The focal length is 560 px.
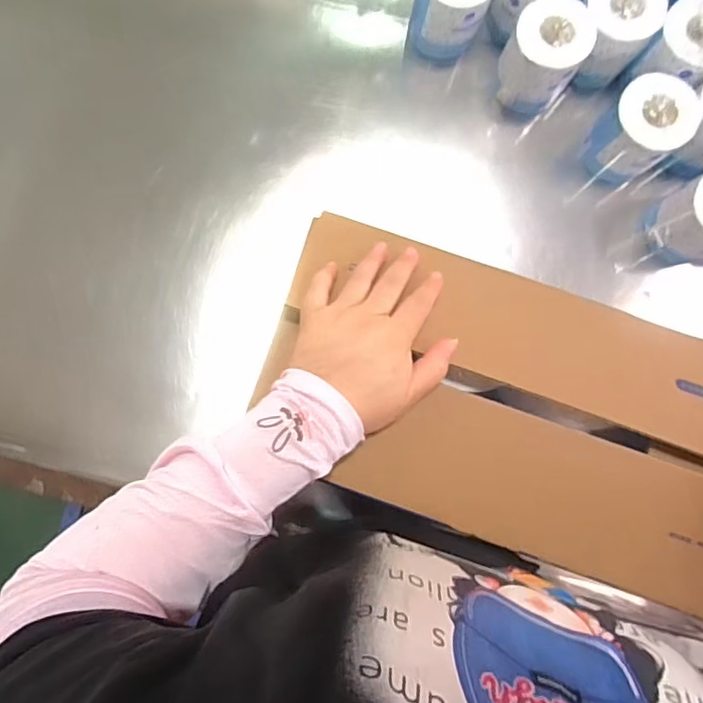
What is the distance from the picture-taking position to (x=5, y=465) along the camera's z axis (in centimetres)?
58.2

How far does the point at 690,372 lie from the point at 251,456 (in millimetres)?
349

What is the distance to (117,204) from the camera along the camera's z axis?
0.814m

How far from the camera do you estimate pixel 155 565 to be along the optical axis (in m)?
0.338

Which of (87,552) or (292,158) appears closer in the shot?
(87,552)

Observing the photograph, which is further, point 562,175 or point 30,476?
point 562,175

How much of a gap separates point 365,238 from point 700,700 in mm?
348

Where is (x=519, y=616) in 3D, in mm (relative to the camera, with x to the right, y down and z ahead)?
(81, 130, 280)

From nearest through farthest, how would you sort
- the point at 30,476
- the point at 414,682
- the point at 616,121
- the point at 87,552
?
the point at 414,682
the point at 87,552
the point at 30,476
the point at 616,121

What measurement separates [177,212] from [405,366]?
21.90 inches

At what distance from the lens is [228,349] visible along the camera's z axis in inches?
30.92

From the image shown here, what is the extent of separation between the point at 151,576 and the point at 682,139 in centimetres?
79.6

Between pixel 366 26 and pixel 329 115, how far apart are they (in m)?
0.144

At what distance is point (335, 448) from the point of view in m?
0.381

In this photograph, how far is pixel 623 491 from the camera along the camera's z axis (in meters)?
0.438

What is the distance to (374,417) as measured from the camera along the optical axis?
391mm

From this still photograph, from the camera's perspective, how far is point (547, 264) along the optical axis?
818mm

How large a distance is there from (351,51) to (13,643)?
85.5 cm

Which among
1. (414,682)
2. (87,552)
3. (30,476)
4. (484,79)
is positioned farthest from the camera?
(484,79)

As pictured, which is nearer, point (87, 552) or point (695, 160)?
point (87, 552)

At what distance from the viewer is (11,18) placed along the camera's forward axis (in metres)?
0.826

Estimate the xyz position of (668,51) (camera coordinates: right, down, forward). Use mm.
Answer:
(406, -388, 756)

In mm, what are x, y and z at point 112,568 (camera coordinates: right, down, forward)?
(-148, 134, 332)
